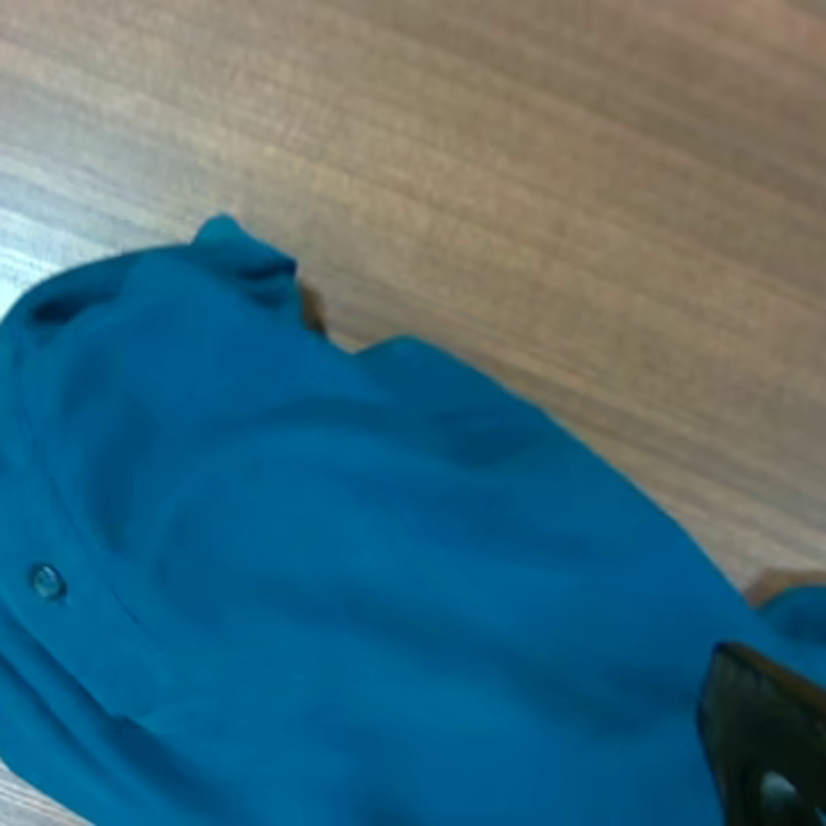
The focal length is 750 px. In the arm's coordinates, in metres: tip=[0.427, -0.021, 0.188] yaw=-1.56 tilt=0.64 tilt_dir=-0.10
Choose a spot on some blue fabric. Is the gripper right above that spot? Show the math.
Blue fabric: pixel (386, 620)
Spot straight below the gripper: (304, 598)
Gap right in the picture ≈ 0.029 m
Gap up in the picture ≈ -0.007 m
Picture right, in the arm's axes = (cos(yaw), sin(yaw)) = (cos(-1.56), sin(-1.56)) = (0.011, -1.000)
Picture up, in the arm's axes = (-sin(yaw), cos(yaw)) = (1.000, 0.011)
Move = gap right · picture right + gap up · picture up = 0.029 · (0.011, -1.000) + (-0.007) · (1.000, 0.011) = (-0.007, -0.029) m
New position = tip + move = (0.427, -0.021) + (-0.007, -0.029) = (0.420, -0.050) m
Length of the move = √((-0.007)² + (-0.029)²) = 0.030 m
Lined up (within 0.02 m)? 0.030 ≥ 0.02, so no
